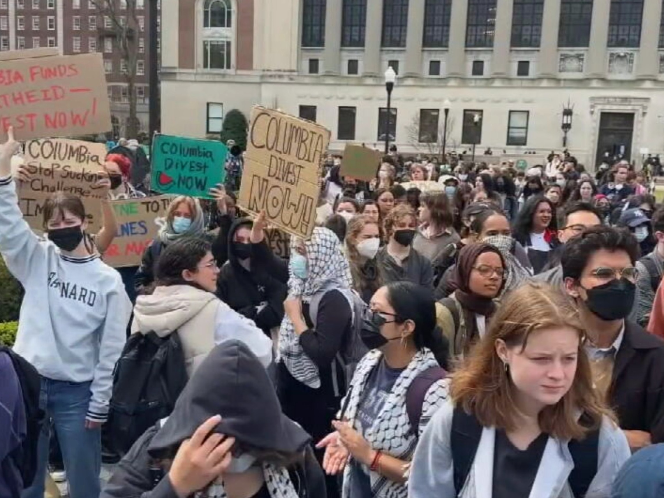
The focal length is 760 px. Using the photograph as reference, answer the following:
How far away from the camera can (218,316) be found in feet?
12.3

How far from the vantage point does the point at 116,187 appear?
7.60 meters

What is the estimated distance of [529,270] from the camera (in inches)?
212

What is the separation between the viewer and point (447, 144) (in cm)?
5463

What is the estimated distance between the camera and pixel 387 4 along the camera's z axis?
5525cm

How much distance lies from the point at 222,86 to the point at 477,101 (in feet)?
61.4

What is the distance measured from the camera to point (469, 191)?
12183mm

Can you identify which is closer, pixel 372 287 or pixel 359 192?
pixel 372 287

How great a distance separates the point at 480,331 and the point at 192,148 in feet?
15.2

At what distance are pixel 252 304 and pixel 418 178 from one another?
988 centimetres

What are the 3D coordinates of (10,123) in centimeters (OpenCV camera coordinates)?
(-246, -97, 584)

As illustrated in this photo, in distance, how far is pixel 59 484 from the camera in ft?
16.4

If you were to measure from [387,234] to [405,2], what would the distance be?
51581 millimetres

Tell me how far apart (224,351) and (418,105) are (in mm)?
54324

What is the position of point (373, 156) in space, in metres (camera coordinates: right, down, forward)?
(0.66, -1.48, 12.25)

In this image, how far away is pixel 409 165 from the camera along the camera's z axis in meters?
23.1

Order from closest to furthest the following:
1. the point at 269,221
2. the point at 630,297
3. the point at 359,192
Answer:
the point at 630,297 < the point at 269,221 < the point at 359,192

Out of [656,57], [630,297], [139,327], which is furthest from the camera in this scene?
[656,57]

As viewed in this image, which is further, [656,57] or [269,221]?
[656,57]

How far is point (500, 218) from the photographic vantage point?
5.97 m

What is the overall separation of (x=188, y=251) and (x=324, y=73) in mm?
53965

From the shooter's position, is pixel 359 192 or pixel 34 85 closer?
pixel 34 85

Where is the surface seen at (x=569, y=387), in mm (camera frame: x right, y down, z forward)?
(728, 423, 2346)
